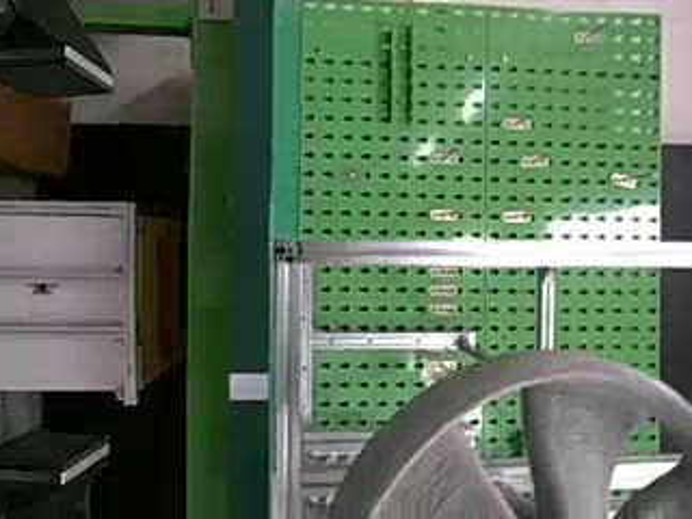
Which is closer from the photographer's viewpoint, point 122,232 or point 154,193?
point 122,232

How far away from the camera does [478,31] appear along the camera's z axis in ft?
4.168

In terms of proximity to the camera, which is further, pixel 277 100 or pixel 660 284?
pixel 660 284

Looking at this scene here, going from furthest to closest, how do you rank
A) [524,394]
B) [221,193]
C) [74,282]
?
[74,282] > [221,193] > [524,394]

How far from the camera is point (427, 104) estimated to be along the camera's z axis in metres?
1.252

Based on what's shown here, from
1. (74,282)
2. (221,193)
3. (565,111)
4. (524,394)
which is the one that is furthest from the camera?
(565,111)

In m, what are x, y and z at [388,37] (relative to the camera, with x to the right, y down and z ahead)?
(0.112, -0.591, 1.247)

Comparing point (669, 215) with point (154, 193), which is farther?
point (669, 215)

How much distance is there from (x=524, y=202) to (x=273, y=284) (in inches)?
42.32

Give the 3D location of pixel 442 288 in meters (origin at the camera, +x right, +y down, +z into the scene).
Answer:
(0.255, 0.078, 1.248)

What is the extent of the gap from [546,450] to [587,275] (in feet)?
3.699

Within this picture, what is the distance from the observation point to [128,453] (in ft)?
3.935

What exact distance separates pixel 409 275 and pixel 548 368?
3.183 feet

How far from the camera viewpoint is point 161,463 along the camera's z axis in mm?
1208

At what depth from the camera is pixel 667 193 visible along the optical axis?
4.509ft

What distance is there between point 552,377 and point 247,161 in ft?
0.814

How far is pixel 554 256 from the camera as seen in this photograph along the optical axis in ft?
1.311

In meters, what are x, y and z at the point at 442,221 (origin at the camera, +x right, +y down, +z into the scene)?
(0.255, -0.100, 1.250)

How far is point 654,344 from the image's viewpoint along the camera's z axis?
1.299 m

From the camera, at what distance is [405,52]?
4.102ft

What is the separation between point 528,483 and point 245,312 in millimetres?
290

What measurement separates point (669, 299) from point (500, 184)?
616 millimetres

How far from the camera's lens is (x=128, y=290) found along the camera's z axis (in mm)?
820
